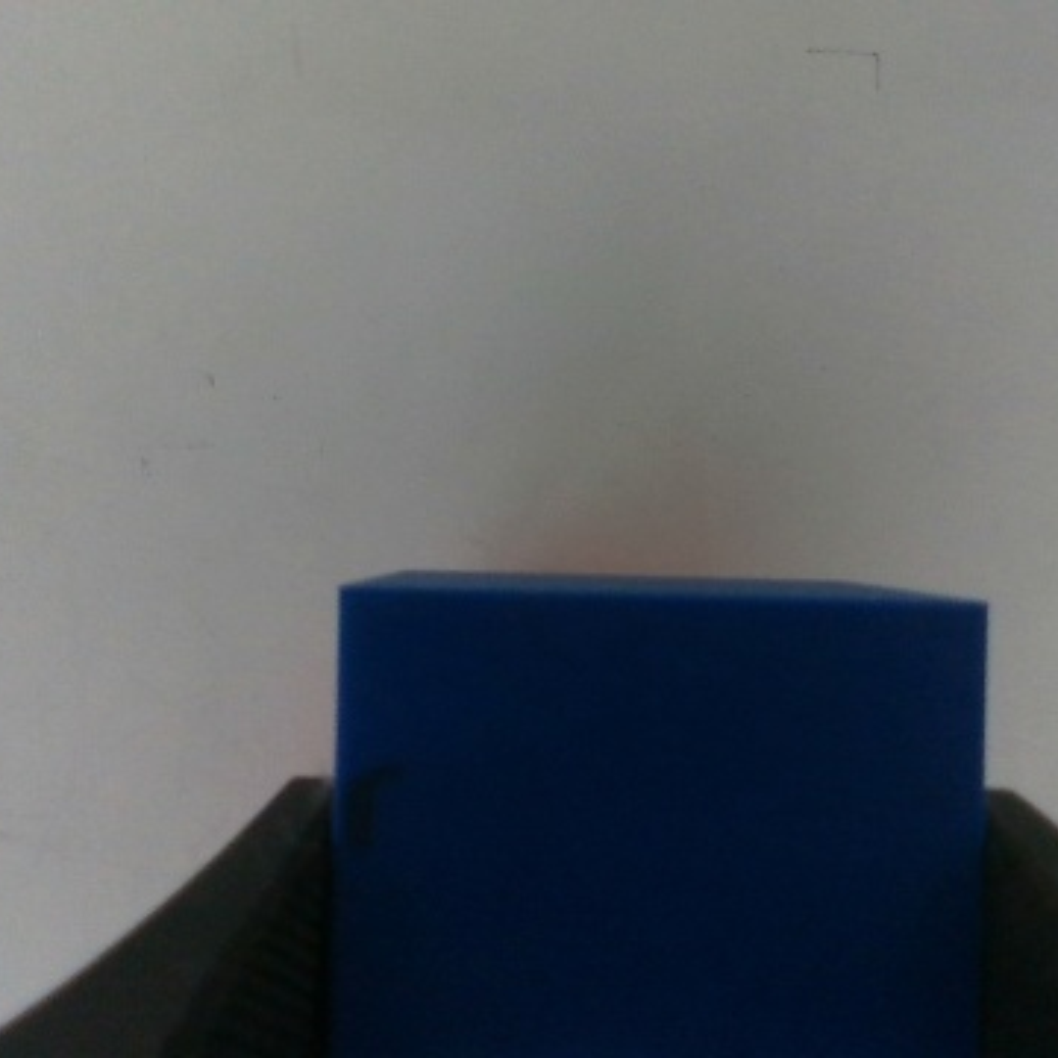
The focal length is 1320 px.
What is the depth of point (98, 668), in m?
0.24
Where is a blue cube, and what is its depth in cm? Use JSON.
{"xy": [662, 803], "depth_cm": 9.9}
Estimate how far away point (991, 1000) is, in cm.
10.4
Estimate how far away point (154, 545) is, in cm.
24.3
